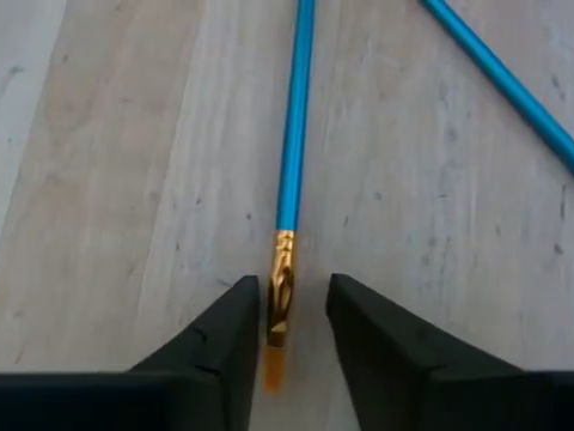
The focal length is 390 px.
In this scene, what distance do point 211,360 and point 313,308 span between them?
0.050m

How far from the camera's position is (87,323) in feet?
0.339

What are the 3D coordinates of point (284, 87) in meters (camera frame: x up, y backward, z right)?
(0.038, -0.115, -0.001)

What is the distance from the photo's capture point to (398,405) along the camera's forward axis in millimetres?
67

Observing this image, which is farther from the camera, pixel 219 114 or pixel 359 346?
pixel 219 114

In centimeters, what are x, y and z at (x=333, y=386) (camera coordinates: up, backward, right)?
(-4.5, -10.3, 1.2)

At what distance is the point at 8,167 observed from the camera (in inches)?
4.30

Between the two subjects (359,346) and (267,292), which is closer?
(359,346)

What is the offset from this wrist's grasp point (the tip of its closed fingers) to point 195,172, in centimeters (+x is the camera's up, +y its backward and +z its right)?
(3.2, -0.1, -2.8)

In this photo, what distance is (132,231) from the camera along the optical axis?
4.23 inches

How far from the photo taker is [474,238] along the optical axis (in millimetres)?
110

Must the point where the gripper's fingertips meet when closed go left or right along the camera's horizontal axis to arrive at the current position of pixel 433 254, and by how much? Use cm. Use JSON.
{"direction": "right", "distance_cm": 3.9}

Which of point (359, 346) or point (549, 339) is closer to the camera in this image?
point (359, 346)

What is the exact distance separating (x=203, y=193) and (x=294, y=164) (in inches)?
1.07

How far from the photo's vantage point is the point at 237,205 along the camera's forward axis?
0.110 m

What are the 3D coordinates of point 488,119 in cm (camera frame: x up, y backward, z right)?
(2.8, -11.5, 5.7)

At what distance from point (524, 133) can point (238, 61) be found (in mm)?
85

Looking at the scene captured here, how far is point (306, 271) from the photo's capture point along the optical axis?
0.352 feet

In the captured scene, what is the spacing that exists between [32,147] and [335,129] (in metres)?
0.091

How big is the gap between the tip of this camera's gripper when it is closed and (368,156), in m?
0.043

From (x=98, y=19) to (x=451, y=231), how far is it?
12.4 centimetres

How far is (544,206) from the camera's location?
0.367 ft

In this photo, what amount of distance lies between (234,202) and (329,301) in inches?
1.48

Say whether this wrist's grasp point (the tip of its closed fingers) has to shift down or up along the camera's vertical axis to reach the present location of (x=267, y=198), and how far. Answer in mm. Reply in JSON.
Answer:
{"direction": "up", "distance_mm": 25}

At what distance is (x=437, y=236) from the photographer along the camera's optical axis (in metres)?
0.110
